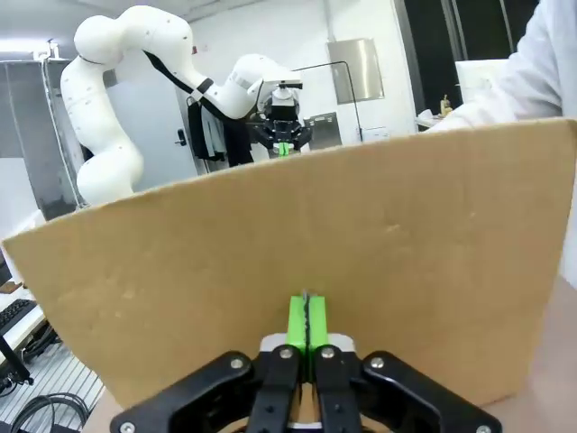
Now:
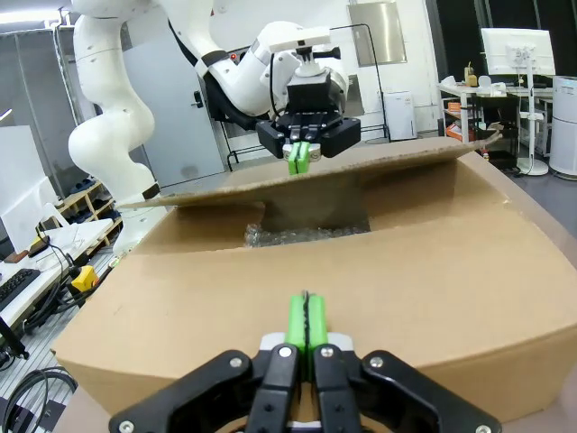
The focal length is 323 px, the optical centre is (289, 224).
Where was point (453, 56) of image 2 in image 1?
[429, 90]
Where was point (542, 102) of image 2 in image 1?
hidden
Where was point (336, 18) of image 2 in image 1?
[316, 56]
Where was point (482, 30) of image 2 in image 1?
[457, 63]
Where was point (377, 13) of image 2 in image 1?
[355, 50]
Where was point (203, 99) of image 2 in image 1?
[186, 137]
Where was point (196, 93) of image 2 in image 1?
[180, 131]
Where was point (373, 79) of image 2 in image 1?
[352, 116]
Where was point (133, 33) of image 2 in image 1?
[119, 69]
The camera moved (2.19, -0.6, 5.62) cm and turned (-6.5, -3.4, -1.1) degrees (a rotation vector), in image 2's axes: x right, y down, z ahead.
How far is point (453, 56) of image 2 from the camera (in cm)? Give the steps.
Same point in image 1: (429, 90)
Lens distortion: too large to triangulate
Estimated depth ≈ 325.2 cm
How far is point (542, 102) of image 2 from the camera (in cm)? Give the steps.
Same point in image 1: hidden, so can't triangulate
Estimated depth ≈ 227.4 cm
